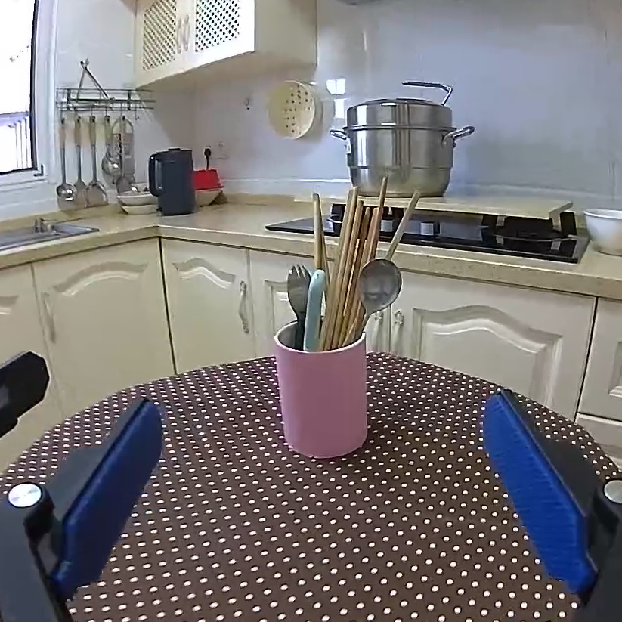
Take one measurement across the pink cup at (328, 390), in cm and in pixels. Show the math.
Real size: about 7.7 cm
Edge pixels: (279, 390), (366, 390)
Apparent size = 366 - 279 = 87 px
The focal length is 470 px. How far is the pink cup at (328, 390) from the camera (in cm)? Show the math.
Distance from the camera = focal length * real size / apparent size = 470 * 7.7 / 87 = 41.6 cm
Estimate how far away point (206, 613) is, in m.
0.230
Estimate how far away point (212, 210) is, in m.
1.722
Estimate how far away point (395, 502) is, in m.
0.341
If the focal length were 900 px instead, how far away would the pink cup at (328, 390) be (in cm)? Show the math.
Distance from the camera = focal length * real size / apparent size = 900 * 7.7 / 87 = 79.7 cm
